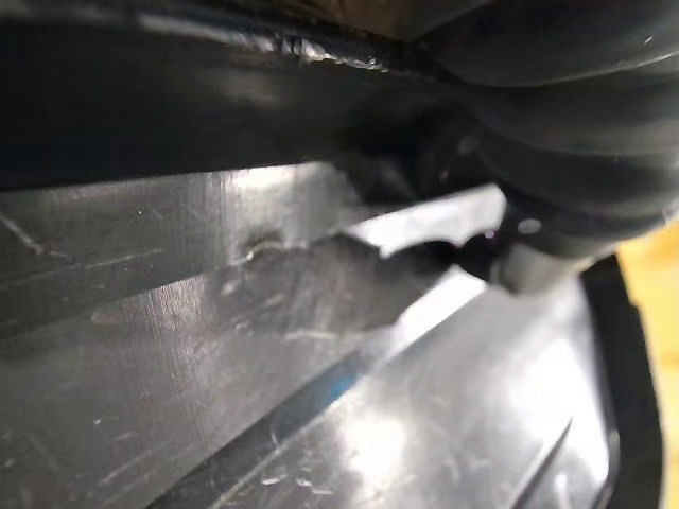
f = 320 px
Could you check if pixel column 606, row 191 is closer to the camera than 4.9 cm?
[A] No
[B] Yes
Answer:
A
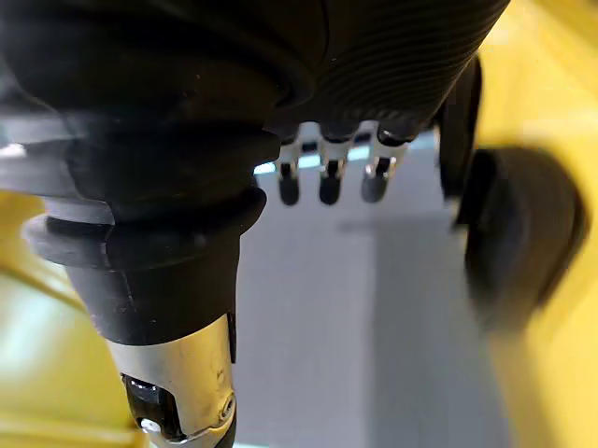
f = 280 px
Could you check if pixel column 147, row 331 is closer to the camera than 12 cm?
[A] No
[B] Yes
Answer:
B
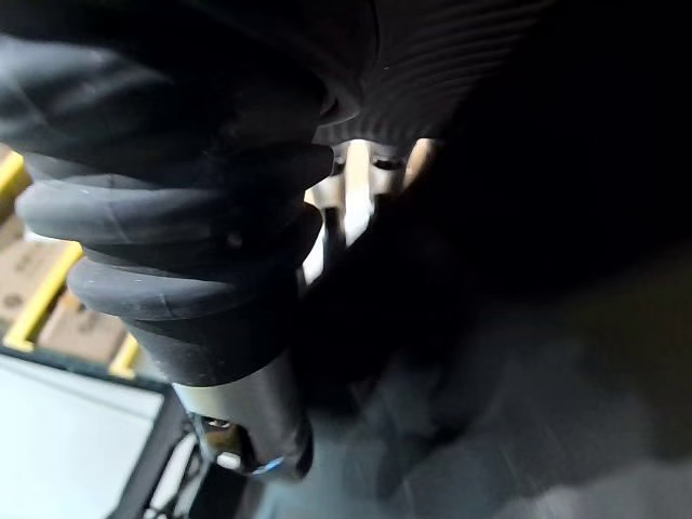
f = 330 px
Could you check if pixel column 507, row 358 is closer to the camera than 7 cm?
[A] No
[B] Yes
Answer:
A
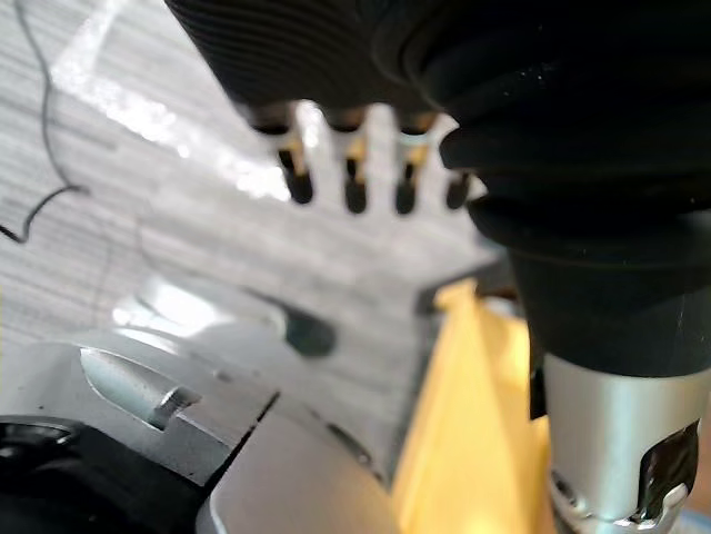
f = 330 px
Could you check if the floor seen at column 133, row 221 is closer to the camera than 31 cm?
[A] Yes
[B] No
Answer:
B
